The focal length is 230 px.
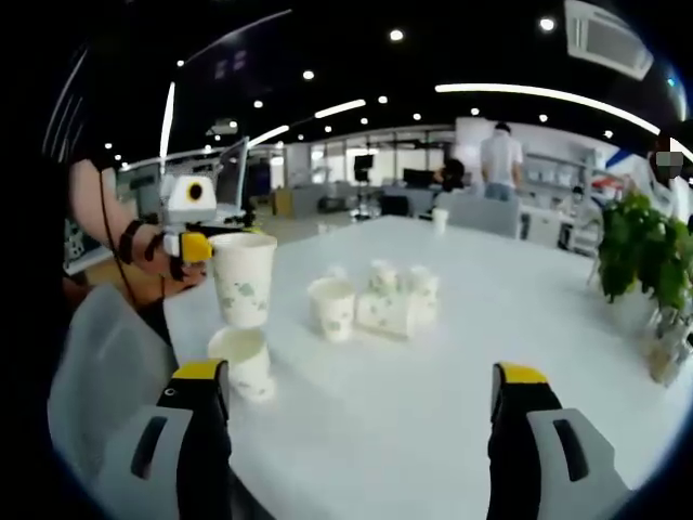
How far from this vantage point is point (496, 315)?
1.232ft

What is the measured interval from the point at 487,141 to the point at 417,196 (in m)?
2.384

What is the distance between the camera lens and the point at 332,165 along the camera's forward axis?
5.674 meters

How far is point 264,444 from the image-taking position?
0.557ft

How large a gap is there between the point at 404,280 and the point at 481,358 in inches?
7.32

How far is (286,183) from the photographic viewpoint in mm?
5563

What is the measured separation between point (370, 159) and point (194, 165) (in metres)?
4.595

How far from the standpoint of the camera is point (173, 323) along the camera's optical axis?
13.82 inches

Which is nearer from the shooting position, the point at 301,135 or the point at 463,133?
the point at 463,133

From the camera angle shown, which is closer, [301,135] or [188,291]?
[188,291]

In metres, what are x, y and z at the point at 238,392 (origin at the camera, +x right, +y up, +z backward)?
(-0.150, -0.163, -0.228)

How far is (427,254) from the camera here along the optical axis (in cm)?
70.7

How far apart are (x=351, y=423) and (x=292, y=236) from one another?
3.926m

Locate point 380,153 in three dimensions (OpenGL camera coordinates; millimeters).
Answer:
(622, 2982, -5696)

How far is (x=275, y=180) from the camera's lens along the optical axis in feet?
18.151

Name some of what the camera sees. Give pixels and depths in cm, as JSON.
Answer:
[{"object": "white table", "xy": [433, 401], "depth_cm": 22.6}]

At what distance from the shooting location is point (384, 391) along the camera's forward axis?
9.76 inches

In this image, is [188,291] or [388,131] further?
[388,131]
